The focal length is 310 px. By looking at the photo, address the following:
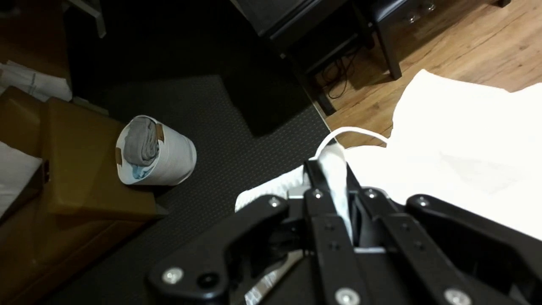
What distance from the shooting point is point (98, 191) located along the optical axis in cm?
169.7

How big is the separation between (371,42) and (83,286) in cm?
254.0

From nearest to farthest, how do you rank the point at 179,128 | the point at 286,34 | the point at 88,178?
the point at 286,34 → the point at 88,178 → the point at 179,128

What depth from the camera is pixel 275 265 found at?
0.405 feet

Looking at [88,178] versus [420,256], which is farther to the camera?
[88,178]

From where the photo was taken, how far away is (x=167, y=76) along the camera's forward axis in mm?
2442

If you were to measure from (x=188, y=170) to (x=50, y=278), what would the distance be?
1204 millimetres

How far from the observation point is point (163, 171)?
1.850 m

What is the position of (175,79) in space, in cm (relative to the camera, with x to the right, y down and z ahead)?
(-74.3, -56.4, 237.9)

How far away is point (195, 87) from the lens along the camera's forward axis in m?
2.247

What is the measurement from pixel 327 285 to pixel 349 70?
1.829 m

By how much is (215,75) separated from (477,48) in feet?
5.066

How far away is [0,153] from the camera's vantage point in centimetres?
180.0

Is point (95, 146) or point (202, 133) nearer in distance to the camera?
point (95, 146)

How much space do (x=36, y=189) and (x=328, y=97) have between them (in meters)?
1.972

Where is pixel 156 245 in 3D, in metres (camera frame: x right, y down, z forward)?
(-0.764, 0.610, 2.040)

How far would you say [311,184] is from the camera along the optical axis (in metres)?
0.144

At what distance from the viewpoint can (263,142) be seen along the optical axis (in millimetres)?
1853

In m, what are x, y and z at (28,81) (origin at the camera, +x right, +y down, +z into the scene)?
(-1.616, -0.469, 2.053)

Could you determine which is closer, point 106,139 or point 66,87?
point 106,139

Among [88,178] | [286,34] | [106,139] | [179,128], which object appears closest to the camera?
[286,34]

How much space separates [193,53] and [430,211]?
8.098 ft

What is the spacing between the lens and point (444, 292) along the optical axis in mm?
70
